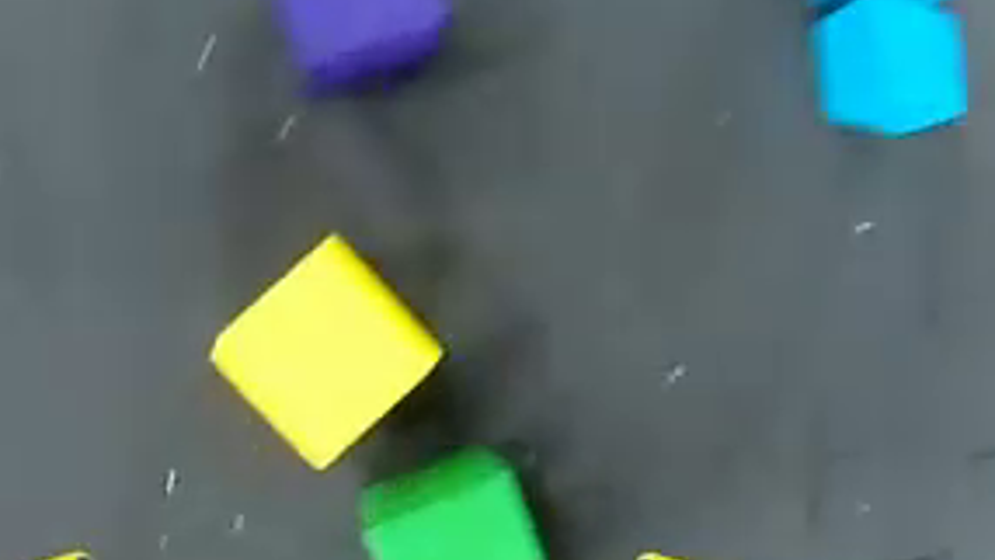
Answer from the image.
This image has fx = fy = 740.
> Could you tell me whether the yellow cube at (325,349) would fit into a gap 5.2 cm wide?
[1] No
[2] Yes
[2] Yes
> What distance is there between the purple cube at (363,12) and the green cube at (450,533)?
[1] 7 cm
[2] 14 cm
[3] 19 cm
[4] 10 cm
[4] 10 cm
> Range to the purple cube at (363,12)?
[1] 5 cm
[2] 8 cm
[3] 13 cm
[3] 13 cm
